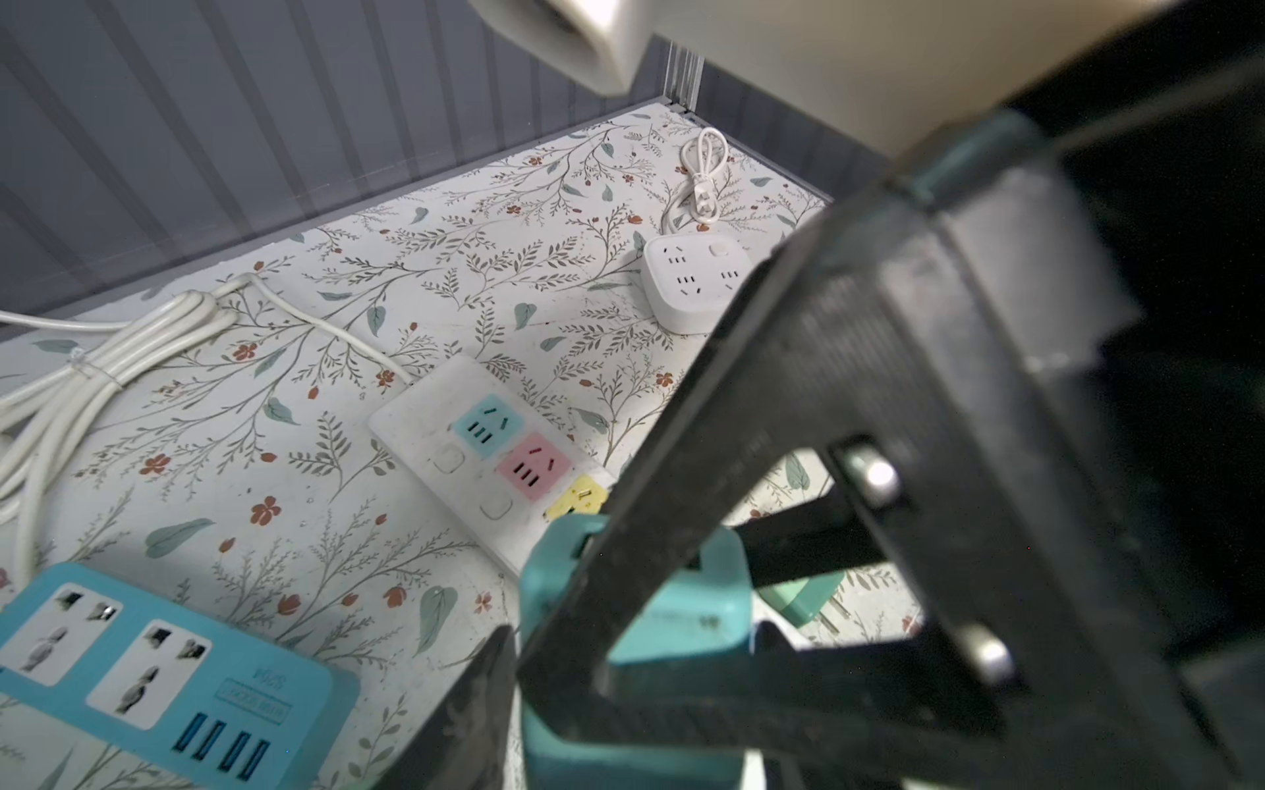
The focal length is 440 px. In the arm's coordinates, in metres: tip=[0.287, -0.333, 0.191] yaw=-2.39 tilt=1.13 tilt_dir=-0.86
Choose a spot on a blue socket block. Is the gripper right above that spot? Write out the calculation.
Blue socket block: at (489, 423)
Going straight down, the gripper lands at: (630, 651)
Offset right in the picture: about -0.079 m
Offset up in the picture: about 0.147 m
Picture right, in the arm's axes = (cos(yaw), sin(yaw)) = (cos(-2.39), sin(-2.39)) = (-0.731, -0.683)
Picture up, in the arm's axes = (-sin(yaw), cos(yaw)) = (0.683, -0.731)
Move = offset right * picture right + offset up * picture up = -0.079 * (-0.731, -0.683) + 0.147 * (0.683, -0.731) = (0.158, -0.053) m
Goal = tip + move = (0.287, -0.333) + (0.158, -0.053) = (0.445, -0.386) m
Distance to move = sqrt(0.158^2 + (-0.053)^2) = 0.167 m
Lined up (within 0.02 m)? 0.167 >= 0.02, so no
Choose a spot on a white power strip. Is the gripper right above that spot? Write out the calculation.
White power strip: at (503, 467)
Going straight down, the gripper lands at: (630, 651)
Offset right in the picture: about -0.066 m
Offset up in the picture: about 0.118 m
Picture right, in the arm's axes = (cos(yaw), sin(yaw)) = (cos(-2.39), sin(-2.39)) = (-0.731, -0.683)
Picture up, in the arm's axes = (-sin(yaw), cos(yaw)) = (0.683, -0.731)
Move = offset right * picture right + offset up * picture up = -0.066 * (-0.731, -0.683) + 0.118 * (0.683, -0.731) = (0.129, -0.041) m
Goal = tip + move = (0.287, -0.333) + (0.129, -0.041) = (0.416, -0.374) m
Distance to move = sqrt(0.129^2 + (-0.041)^2) = 0.135 m
Lined up (within 0.02 m)? 0.135 >= 0.02, so no
